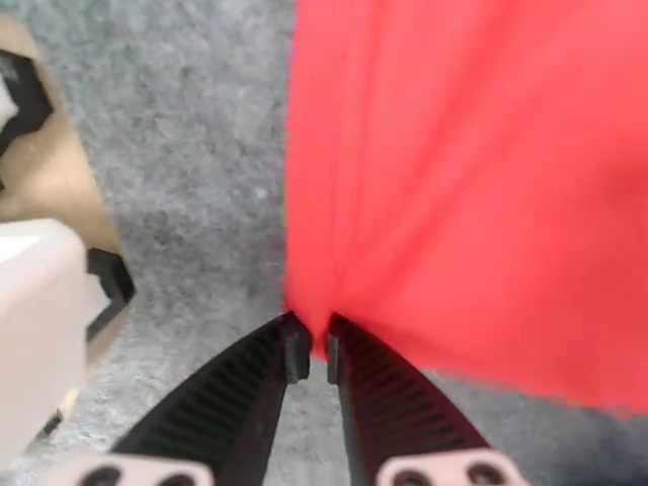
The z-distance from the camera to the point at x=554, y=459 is 15.5 cm.
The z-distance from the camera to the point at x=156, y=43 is 10.5 cm.
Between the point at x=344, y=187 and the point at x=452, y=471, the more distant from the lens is the point at x=344, y=187.
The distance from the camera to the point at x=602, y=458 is 15.3 cm.
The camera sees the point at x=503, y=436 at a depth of 15.2 cm.
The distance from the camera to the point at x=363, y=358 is 10.8 cm.
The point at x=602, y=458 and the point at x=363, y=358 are 10.5 cm apart.
